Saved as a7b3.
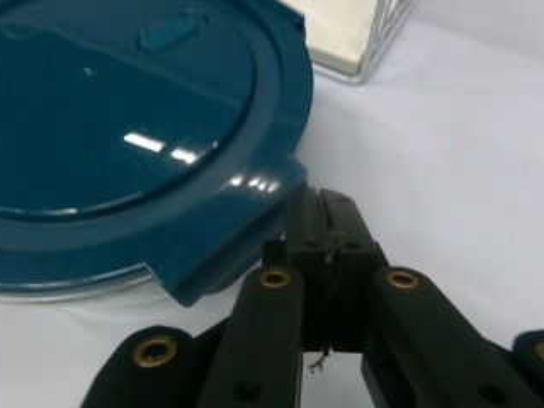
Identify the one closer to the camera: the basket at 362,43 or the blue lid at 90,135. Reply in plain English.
Between the basket at 362,43 and the blue lid at 90,135, the one more in the foreground is the blue lid.

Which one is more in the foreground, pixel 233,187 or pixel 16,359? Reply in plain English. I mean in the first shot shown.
For pixel 233,187 versus pixel 16,359, closer to the camera is pixel 233,187.

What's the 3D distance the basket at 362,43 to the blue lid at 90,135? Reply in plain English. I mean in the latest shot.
The estimated distance from the blue lid at 90,135 to the basket at 362,43 is 177mm.

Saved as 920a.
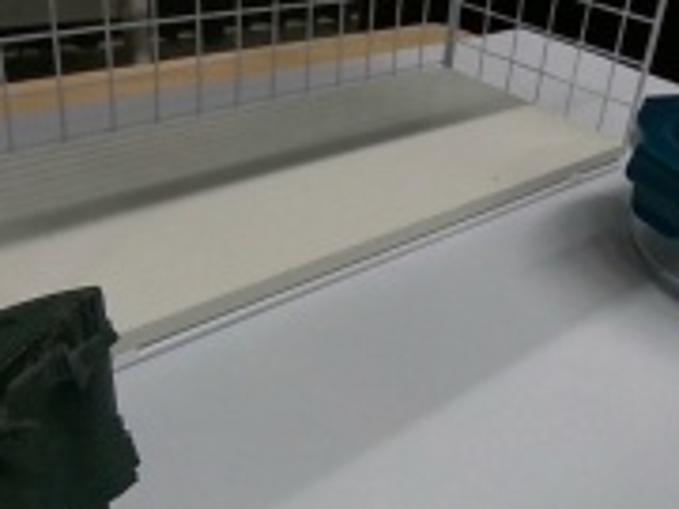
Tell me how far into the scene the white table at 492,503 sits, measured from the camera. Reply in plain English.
The distance between the lens and the white table at 492,503 is 256mm.

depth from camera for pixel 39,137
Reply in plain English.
Along the camera's viewing axis, pixel 39,137 is 457mm out.

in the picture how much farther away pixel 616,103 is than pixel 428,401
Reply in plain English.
In this image, pixel 616,103 is behind pixel 428,401 by roughly 304mm.

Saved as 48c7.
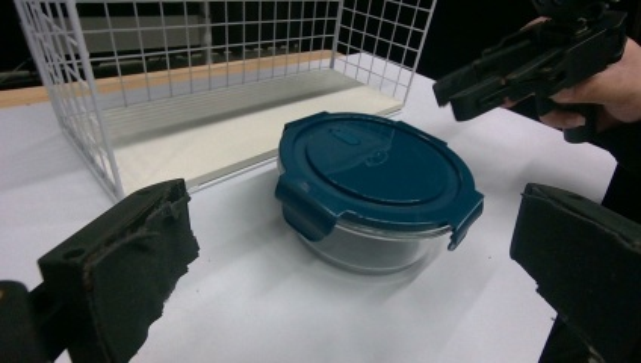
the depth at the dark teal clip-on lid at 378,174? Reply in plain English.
Looking through the camera, the dark teal clip-on lid at 378,174 is about 233mm away.

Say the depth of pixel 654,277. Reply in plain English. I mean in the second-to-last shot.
In camera coordinates, pixel 654,277 has a depth of 390mm.

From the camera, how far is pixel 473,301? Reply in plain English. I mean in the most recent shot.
The range from the camera to pixel 473,301 is 238mm.

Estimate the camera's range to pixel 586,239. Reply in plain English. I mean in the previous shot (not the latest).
The scene depth at pixel 586,239 is 418mm.

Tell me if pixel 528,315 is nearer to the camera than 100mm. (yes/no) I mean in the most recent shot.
no

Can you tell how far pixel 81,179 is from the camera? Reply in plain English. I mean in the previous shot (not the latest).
The scene depth at pixel 81,179 is 397mm.

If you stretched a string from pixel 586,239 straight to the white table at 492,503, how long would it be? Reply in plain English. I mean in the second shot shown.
A straight line from pixel 586,239 to the white table at 492,503 would be 201mm long.

